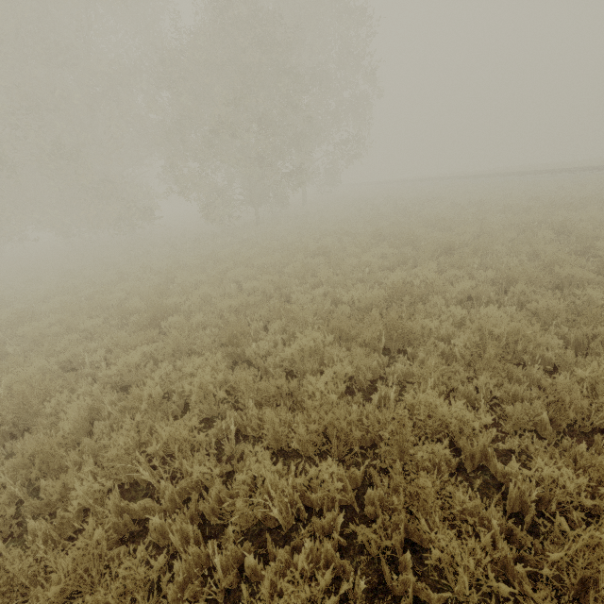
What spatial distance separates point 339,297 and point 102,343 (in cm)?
547

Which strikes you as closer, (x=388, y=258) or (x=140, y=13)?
(x=388, y=258)

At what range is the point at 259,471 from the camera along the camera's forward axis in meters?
3.17

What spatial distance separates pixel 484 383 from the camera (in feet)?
13.5

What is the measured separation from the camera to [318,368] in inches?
199

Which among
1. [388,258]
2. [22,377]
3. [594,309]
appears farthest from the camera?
[388,258]

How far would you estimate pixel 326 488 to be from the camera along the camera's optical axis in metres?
3.09

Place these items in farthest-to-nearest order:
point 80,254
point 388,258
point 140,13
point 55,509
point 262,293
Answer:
1. point 140,13
2. point 80,254
3. point 388,258
4. point 262,293
5. point 55,509

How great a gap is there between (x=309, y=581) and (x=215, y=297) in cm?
684

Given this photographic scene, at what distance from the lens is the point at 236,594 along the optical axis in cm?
258

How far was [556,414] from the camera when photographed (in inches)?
140

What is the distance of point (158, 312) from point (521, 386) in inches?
293

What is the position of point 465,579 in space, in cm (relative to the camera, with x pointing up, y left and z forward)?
(-183, -108, 199)

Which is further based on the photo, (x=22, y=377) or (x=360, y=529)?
(x=22, y=377)

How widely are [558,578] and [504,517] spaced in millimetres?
448

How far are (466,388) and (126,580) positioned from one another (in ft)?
13.4

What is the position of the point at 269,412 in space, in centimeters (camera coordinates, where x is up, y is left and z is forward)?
(-136, 40, 372)

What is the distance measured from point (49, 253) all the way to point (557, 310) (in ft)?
92.4

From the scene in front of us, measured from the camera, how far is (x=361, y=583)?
2316 mm

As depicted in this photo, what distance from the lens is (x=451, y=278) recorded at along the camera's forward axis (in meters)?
7.57

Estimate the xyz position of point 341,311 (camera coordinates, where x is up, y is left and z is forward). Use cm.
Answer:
(-21, -84, 648)

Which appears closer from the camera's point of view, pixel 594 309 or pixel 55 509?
pixel 55 509

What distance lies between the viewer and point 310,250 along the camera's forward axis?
38.7 ft
